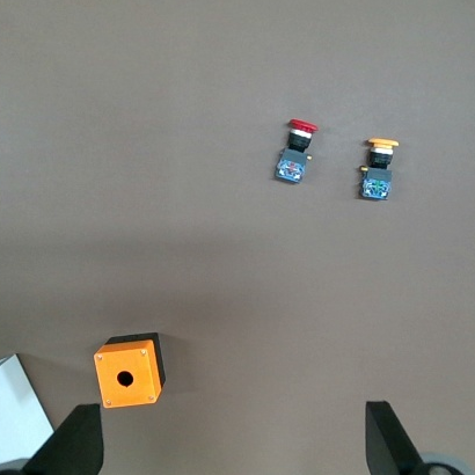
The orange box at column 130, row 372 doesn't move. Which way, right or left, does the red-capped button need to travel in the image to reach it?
left

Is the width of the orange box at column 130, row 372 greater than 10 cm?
no

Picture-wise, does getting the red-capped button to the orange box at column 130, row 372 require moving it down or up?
down

